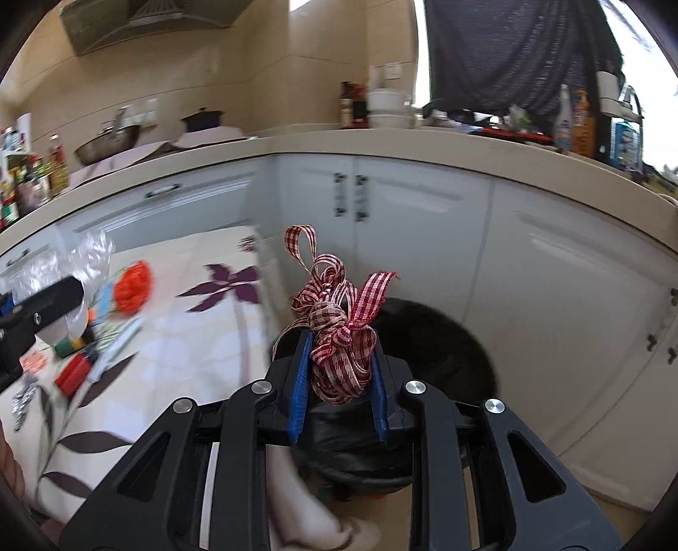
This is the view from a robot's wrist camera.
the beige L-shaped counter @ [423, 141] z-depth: 419 millimeters
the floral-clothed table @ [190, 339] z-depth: 217 millimeters
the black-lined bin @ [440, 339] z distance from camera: 346 millimeters
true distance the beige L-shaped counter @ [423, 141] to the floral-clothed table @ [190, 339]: 471 millimeters
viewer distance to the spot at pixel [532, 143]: 477 millimeters
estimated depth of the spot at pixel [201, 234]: 470 millimeters
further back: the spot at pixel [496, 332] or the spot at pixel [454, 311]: the spot at pixel [454, 311]
